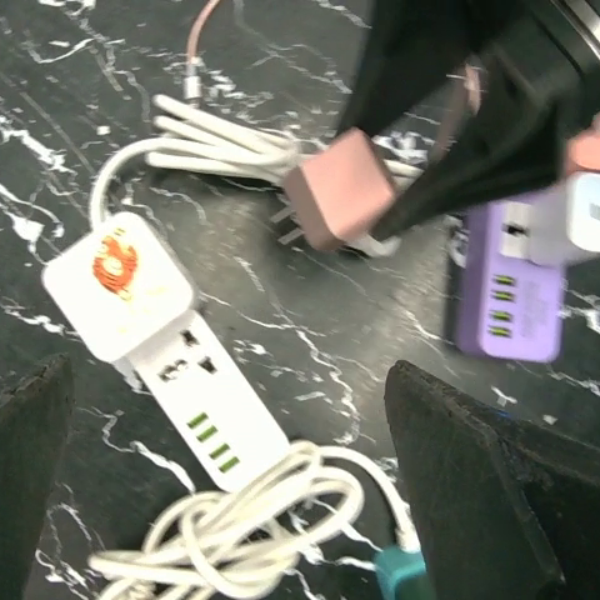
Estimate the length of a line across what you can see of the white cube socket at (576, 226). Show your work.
Real size ~ 4.9 cm
Opposite edges: (576, 173), (576, 263)
Size in pixels = 263 - 173 = 90 px
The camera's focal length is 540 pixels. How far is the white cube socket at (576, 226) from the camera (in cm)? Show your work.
Distance from the camera = focal length * real size / size in pixels = 540 * 4.9 / 90 = 29.4 cm
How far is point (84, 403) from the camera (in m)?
0.340
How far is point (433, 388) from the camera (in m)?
0.116
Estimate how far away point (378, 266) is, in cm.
35.2
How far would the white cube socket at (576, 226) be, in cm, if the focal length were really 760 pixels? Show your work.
Distance from the camera = focal length * real size / size in pixels = 760 * 4.9 / 90 = 41.4 cm
